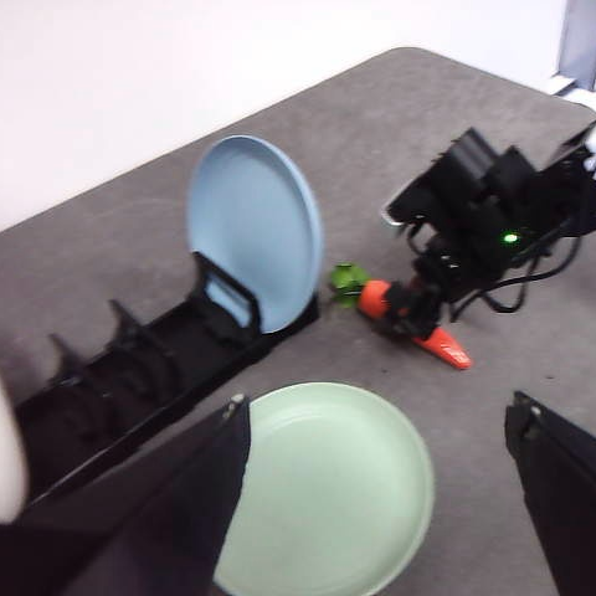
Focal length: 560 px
| distance from fingertips to the green plate at (334,514) (centimeters) | 37.5 |
